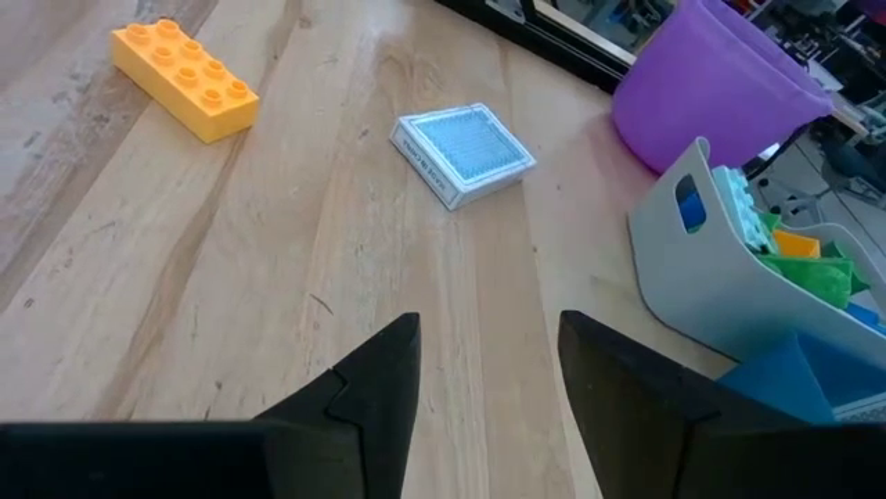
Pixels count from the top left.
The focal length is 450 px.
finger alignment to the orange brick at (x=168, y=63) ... 146 mm left, 65 mm up.
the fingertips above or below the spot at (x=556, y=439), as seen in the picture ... Above.
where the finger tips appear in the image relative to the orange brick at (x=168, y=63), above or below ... Below.
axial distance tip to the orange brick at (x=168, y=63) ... 138 mm.
